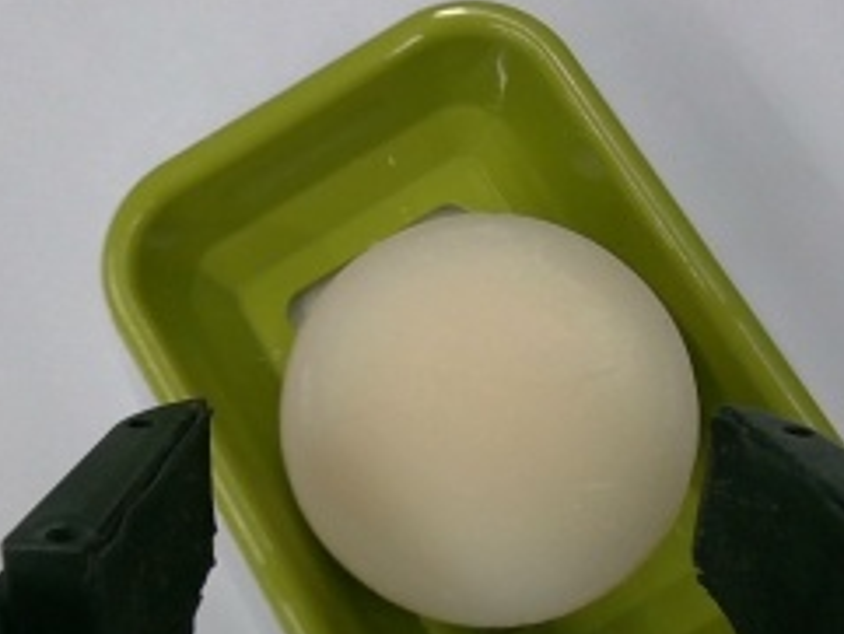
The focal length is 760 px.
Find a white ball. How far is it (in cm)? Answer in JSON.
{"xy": [488, 411], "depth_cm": 10.9}
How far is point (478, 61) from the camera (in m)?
0.14
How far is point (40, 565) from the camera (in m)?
0.07
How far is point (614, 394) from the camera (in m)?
0.11
